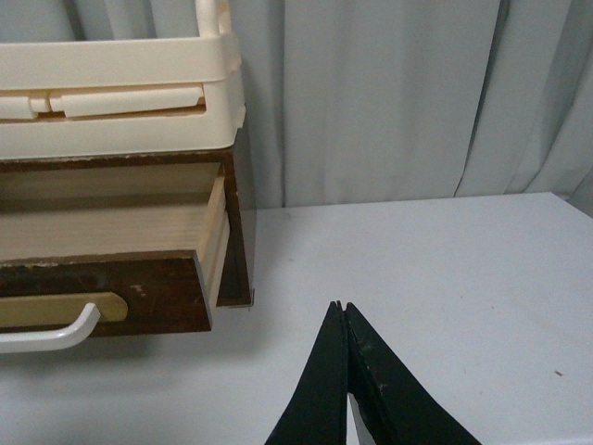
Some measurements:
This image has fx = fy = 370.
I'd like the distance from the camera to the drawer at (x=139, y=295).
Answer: 27.1 cm
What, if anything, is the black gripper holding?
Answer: Nothing
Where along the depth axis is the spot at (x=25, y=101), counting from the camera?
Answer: 34.4 cm
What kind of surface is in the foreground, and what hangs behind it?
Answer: A plain white tabletop with grey curtains hanging behind it.
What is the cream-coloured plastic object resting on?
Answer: The brown wooden cabinet
